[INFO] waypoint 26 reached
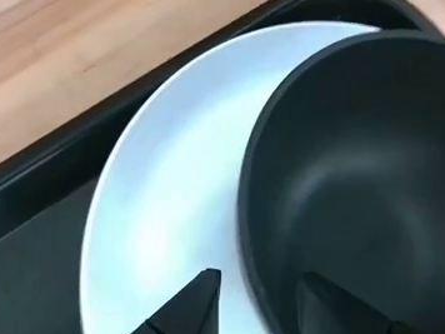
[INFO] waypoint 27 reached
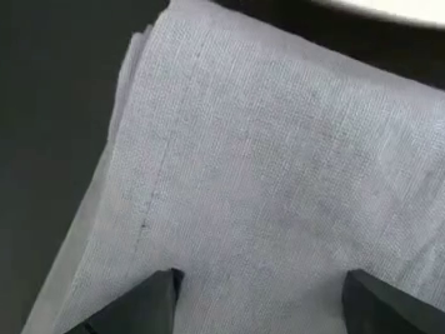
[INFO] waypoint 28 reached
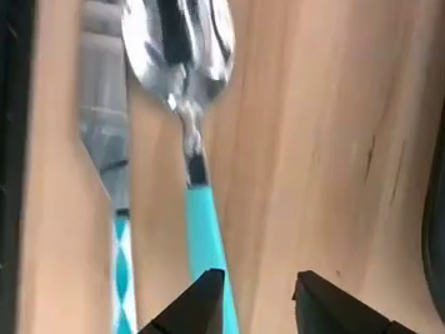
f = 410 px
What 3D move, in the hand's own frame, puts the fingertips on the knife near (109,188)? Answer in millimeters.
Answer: 58 mm to the left; 12 mm up; 62 mm forward
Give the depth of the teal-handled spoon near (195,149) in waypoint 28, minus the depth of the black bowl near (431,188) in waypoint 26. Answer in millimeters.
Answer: -30 mm
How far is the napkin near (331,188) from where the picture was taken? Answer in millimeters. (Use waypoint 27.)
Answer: 108 mm
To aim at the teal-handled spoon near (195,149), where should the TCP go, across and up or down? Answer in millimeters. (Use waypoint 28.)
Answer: 24 mm to the left; 27 mm up
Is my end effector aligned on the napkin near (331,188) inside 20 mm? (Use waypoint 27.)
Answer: no
